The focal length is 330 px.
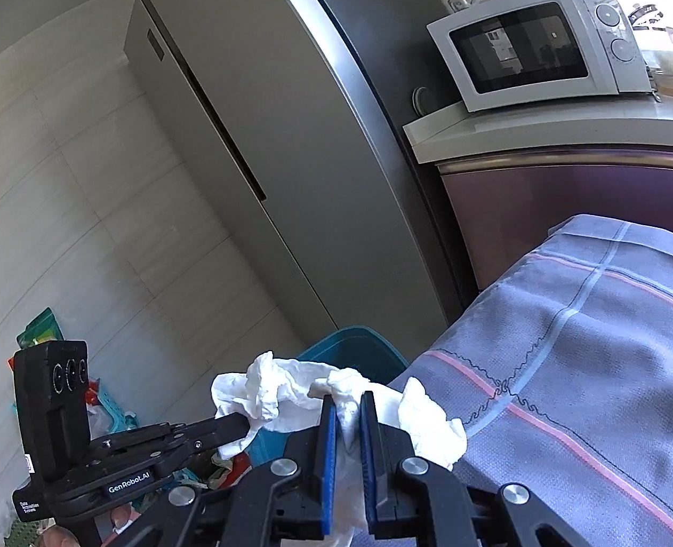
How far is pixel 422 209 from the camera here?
0.66m

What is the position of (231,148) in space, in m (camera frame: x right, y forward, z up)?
(-0.321, 0.931, 0.395)

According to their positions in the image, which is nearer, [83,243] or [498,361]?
[498,361]

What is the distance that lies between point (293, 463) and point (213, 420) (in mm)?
154

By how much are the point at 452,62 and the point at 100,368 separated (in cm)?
152.1

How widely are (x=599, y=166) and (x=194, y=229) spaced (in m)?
1.34

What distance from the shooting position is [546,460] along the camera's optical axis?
4.94 inches

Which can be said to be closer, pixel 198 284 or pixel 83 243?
pixel 83 243

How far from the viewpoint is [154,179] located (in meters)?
1.16

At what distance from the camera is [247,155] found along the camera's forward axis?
87.9 centimetres

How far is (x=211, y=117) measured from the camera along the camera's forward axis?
881mm

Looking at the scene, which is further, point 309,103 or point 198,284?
point 198,284

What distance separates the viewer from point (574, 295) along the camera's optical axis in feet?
0.68

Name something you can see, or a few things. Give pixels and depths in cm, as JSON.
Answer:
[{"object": "bin", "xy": [348, 347], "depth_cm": 43.0}, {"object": "grey fridge", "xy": [247, 115], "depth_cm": 76.4}]

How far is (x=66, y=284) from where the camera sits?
0.94m

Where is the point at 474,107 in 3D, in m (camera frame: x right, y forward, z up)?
(0.313, 0.651, 0.401)

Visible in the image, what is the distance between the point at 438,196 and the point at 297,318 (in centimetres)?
92.3

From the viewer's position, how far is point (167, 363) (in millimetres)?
1204
